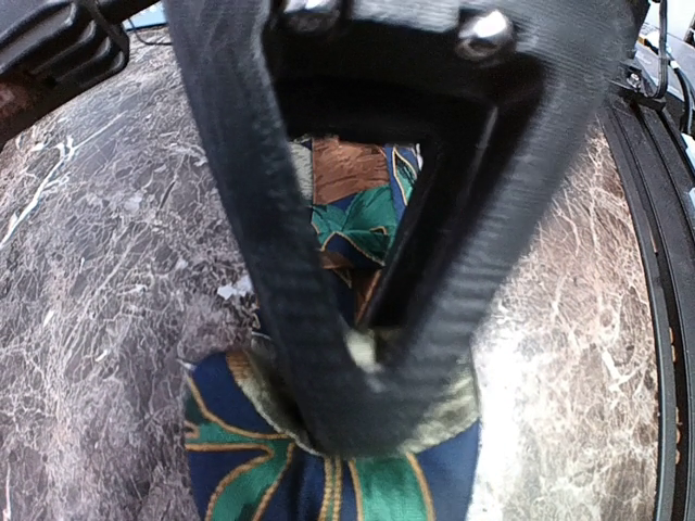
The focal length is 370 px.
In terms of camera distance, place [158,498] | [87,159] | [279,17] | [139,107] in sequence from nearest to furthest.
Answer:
1. [279,17]
2. [158,498]
3. [87,159]
4. [139,107]

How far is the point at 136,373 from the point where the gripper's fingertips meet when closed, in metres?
0.081

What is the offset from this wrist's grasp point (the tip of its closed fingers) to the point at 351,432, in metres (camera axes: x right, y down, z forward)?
(0.000, -0.028, -0.039)

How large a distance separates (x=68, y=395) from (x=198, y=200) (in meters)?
0.103

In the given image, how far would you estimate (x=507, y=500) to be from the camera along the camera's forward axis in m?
0.091

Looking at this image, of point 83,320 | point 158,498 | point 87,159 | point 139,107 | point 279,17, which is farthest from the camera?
point 139,107

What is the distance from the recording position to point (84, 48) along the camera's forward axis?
6.6 cm

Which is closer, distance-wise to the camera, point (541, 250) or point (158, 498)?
point (158, 498)

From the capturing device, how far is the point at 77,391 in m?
0.114

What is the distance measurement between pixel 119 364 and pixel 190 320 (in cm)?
3.3

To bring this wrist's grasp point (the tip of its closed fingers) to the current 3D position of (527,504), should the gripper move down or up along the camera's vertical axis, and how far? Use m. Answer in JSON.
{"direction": "down", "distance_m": 0.022}

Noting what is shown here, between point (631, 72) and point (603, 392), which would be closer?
point (603, 392)

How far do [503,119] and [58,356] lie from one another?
169mm

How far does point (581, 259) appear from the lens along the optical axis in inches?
5.34

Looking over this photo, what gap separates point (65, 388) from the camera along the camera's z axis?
11.4 cm

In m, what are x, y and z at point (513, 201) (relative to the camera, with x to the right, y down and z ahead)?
(0.024, -0.008, 0.047)

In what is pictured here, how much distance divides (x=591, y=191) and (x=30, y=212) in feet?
1.018

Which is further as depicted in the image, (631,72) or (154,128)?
(631,72)

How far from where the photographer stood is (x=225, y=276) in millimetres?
139

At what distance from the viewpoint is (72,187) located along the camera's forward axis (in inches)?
6.88

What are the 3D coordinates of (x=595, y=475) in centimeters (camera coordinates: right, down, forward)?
(8.7, 7.2, 9.0)

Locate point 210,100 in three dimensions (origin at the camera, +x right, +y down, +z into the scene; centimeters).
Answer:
(-1.7, -2.1, 4.4)

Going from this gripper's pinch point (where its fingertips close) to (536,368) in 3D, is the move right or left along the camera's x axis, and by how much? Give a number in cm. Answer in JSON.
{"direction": "right", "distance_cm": 6.7}

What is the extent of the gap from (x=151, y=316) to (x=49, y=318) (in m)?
0.057

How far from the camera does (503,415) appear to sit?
10.6cm

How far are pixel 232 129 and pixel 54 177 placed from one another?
0.710 feet

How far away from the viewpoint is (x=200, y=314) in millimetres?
131
